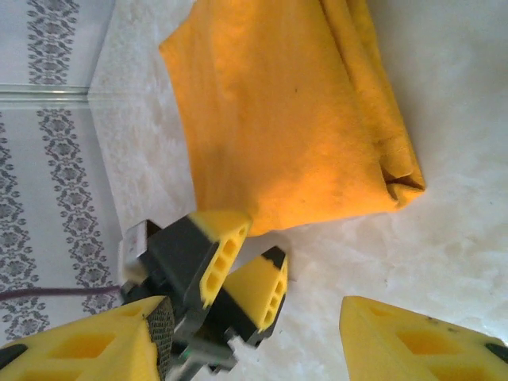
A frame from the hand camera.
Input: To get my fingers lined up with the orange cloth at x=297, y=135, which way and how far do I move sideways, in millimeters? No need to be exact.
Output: From here, 26 mm right.
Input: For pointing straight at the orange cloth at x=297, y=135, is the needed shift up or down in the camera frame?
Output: In the picture, up.
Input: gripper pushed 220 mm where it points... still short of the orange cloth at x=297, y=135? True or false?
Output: false
